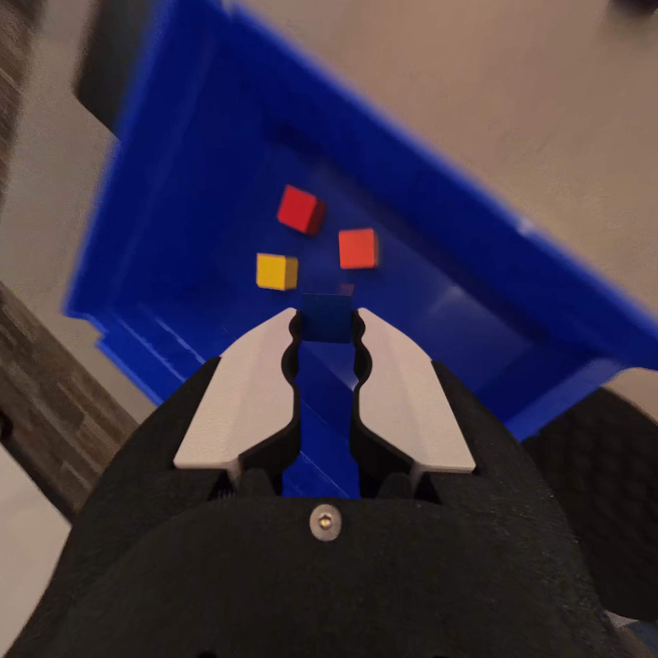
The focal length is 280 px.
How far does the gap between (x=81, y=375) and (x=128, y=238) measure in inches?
73.34

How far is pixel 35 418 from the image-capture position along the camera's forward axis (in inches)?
70.42

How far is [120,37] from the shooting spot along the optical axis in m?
0.250

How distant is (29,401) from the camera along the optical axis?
5.786 ft

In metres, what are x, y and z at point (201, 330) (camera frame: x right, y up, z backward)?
(-0.121, -0.001, -0.262)

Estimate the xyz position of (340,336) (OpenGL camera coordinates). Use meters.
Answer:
(0.006, -0.004, -0.136)

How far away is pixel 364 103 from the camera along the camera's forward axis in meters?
0.112

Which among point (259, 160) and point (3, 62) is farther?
point (3, 62)

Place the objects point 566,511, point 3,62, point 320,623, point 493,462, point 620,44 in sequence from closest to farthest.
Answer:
point 320,623
point 493,462
point 620,44
point 566,511
point 3,62

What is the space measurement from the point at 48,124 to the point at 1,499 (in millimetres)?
2587

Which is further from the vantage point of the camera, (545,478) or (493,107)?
(545,478)

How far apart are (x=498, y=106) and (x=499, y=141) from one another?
2.1 cm

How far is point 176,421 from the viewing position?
7.2cm

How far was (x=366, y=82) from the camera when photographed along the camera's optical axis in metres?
0.200

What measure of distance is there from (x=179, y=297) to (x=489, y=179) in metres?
0.284

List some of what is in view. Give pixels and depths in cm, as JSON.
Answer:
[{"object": "small dark blue cube", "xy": [325, 321], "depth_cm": 13.4}]

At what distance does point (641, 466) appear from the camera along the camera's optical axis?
183 millimetres

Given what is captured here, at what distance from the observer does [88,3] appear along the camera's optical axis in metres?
0.253
